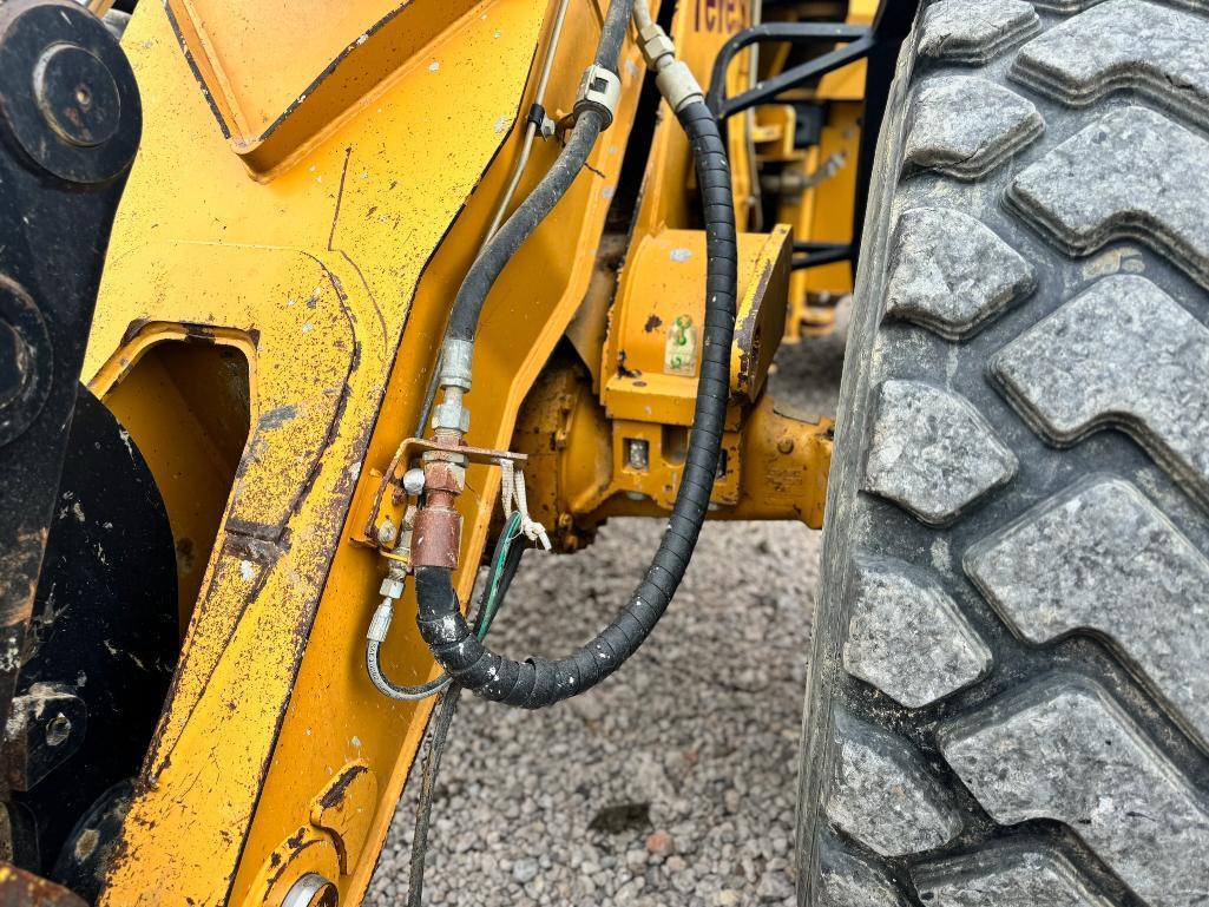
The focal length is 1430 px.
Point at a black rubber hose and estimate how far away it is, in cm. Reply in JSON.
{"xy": [682, 518], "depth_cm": 156.6}
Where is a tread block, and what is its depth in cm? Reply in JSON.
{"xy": [909, 635], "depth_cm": 120.1}
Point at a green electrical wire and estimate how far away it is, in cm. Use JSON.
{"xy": [497, 572], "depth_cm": 153.7}
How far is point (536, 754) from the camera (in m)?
2.183
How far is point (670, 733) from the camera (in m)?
2.208
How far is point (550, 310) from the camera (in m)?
1.651
